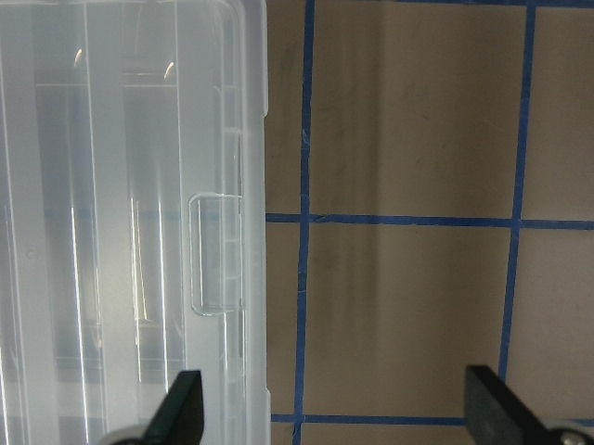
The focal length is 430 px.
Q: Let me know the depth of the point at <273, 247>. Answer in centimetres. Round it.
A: 49 cm.
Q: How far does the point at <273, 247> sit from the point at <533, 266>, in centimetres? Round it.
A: 30 cm.
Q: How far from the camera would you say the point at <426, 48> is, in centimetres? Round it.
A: 46 cm.
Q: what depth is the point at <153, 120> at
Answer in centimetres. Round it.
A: 44 cm.
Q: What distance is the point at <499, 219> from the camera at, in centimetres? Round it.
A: 48 cm.
